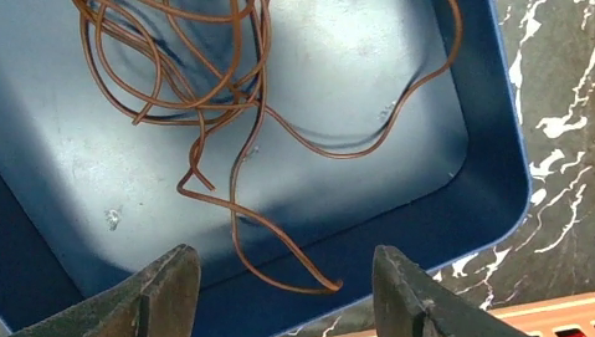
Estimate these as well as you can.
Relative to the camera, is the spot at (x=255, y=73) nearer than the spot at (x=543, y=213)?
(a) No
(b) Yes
b

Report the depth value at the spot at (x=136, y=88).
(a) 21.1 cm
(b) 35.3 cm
a

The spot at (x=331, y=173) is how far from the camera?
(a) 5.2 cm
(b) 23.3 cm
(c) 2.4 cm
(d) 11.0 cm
b

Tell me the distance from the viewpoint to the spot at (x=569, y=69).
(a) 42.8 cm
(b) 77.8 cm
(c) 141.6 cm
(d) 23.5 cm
d

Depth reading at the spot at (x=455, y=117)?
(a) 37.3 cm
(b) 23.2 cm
b

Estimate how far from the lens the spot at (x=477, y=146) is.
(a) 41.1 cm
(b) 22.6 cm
b

